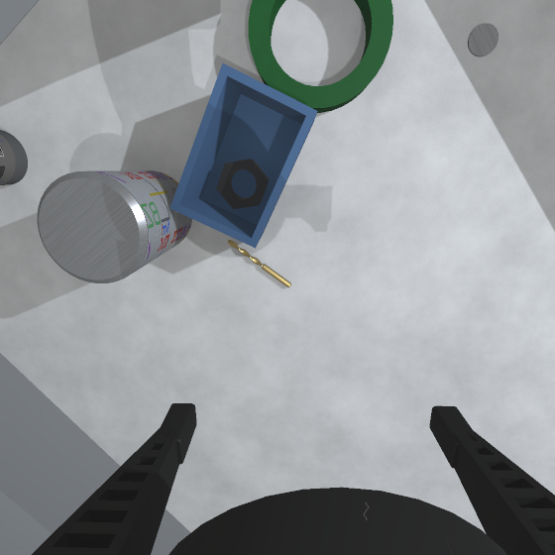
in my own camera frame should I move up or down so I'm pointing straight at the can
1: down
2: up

2

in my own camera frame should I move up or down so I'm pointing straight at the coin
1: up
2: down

1

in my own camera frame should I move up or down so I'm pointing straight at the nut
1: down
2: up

2

